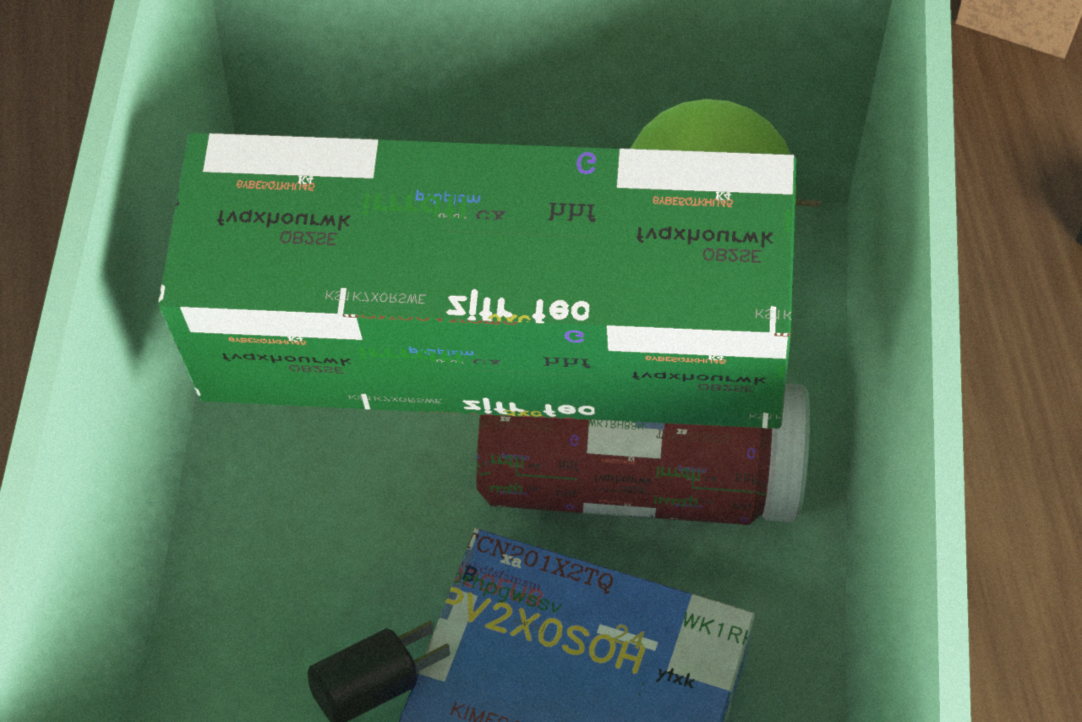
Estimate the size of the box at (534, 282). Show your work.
Actual span ≈ 21.1 cm
Opposite edges: (164, 268), (791, 292)
Span in the image = sqrt((791 - 164)^2 + (292 - 268)^2) = 627 px
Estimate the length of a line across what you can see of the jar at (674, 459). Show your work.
Actual span ≈ 13.3 cm
Opposite edges: (477, 471), (808, 452)
Span in the image = sqrt((808 - 477)^2 + (471 - 452)^2) = 332 px
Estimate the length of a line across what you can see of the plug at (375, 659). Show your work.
Actual span ≈ 2.5 cm
Opposite edges: (365, 638), (394, 697)
Span in the image = sqrt((394 - 365)^2 + (697 - 638)^2) = 66 px
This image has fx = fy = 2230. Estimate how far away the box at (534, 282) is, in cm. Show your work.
Distance from the camera = focal length * actual span / span in the image = 2230 * 21.1 / 627 = 75.0 cm
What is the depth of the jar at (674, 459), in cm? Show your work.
Distance from the camera = focal length * actual span / span in the image = 2230 * 13.3 / 332 = 89.3 cm
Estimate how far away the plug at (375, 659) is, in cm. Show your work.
Distance from the camera = focal length * actual span / span in the image = 2230 * 2.5 / 66 = 84.5 cm
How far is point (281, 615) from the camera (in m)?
0.91
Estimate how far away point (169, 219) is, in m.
0.88
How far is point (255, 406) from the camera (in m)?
0.96
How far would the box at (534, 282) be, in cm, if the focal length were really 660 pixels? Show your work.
Distance from the camera = focal length * actual span / span in the image = 660 * 21.1 / 627 = 22.2 cm
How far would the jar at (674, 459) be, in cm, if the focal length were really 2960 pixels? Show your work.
Distance from the camera = focal length * actual span / span in the image = 2960 * 13.3 / 332 = 118.6 cm
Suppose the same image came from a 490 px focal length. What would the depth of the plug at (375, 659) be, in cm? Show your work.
Distance from the camera = focal length * actual span / span in the image = 490 * 2.5 / 66 = 18.6 cm
